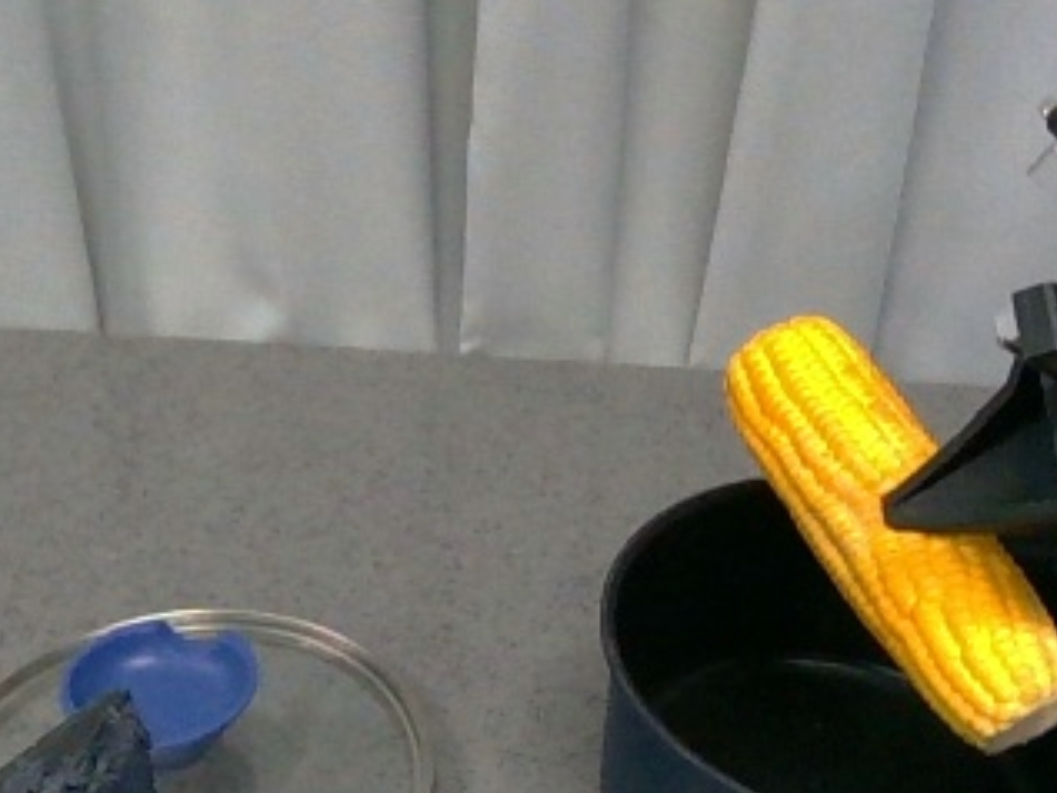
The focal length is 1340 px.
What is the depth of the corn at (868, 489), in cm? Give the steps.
Actual size ≈ 14.4 cm
Opposite edges: (765, 332), (1033, 738)
Apparent size = sqrt((1033 - 765)^2 + (738 - 332)^2) = 486 px
Depth = focal length * actual size / apparent size = 1340 * 14.4 / 486 = 39.7 cm
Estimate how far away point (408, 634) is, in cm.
53.6
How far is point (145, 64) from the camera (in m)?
0.649
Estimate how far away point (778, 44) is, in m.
0.616
